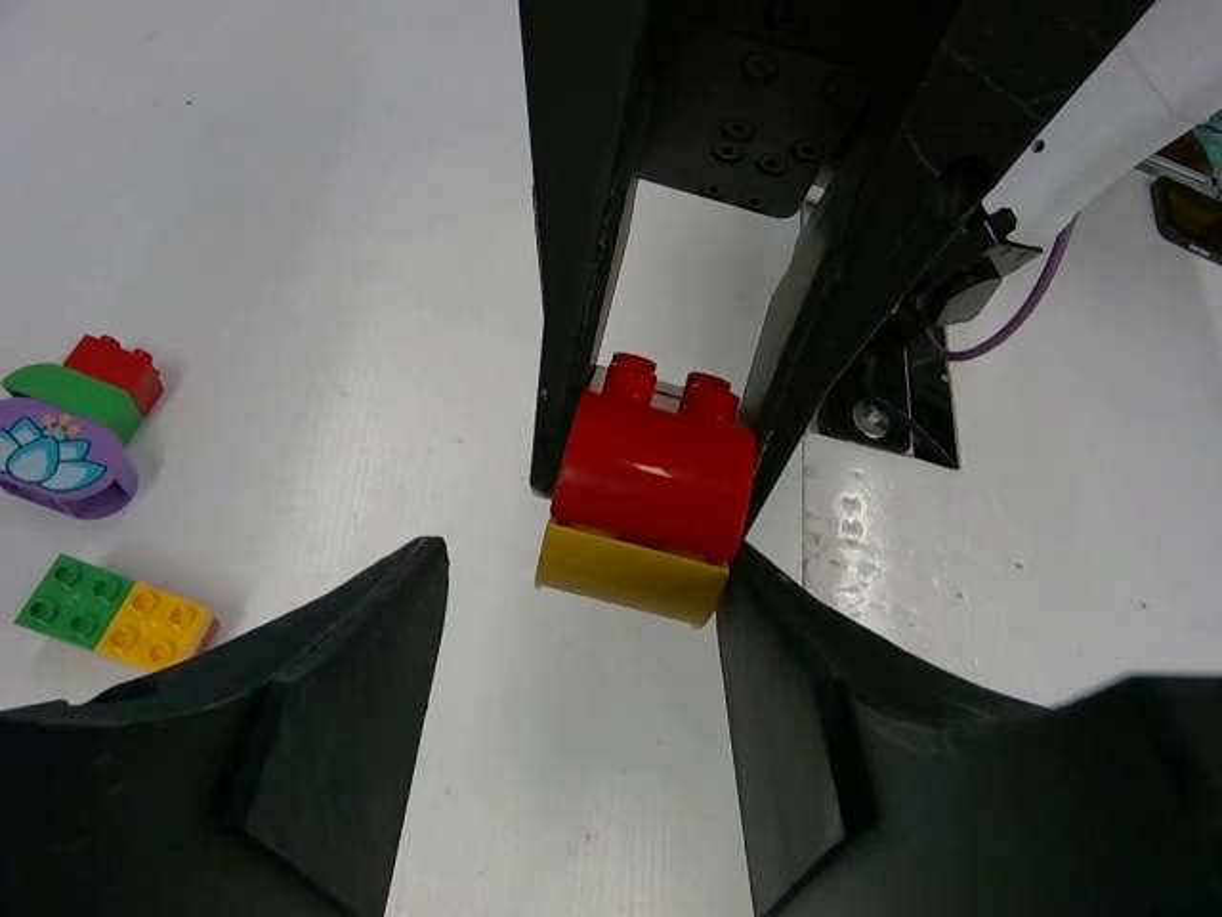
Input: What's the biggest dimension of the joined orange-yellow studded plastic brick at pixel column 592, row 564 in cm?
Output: 3.1 cm
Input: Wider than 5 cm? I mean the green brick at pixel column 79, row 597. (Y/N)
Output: N
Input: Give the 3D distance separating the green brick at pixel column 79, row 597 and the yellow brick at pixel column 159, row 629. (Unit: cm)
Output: 3.4 cm
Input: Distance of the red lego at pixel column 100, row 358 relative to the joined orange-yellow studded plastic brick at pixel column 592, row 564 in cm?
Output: 32.7 cm
